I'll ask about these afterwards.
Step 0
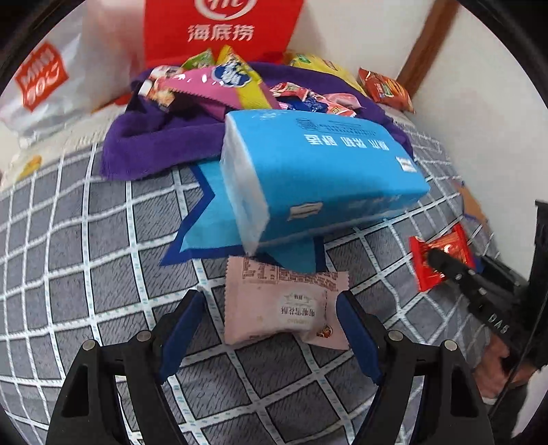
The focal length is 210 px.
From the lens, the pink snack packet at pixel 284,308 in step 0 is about 10.8 centimeters away.
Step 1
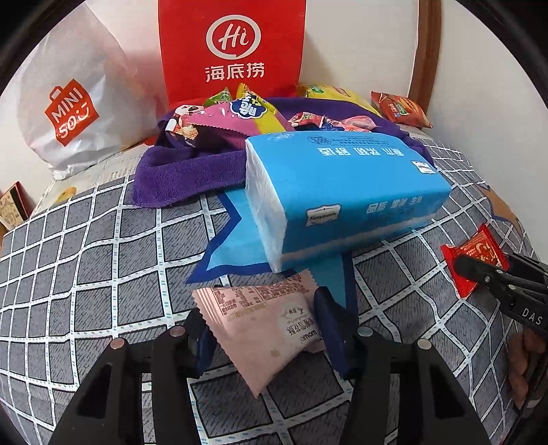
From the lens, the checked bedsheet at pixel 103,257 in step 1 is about 13.1 centimeters away.
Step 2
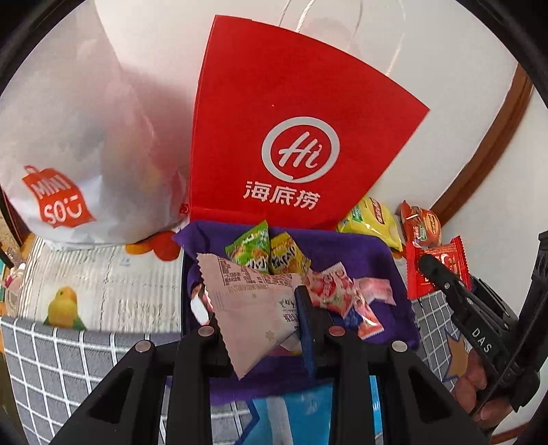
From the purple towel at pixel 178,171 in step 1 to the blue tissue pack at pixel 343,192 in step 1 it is 12.1 centimeters.
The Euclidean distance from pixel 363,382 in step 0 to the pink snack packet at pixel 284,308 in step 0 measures 7.8 centimeters.
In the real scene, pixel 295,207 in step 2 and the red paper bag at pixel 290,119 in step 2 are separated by 12.2 centimeters, point to point.
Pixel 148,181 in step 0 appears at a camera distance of 14.3 centimeters.
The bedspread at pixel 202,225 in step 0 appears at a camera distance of 13.7 centimeters.
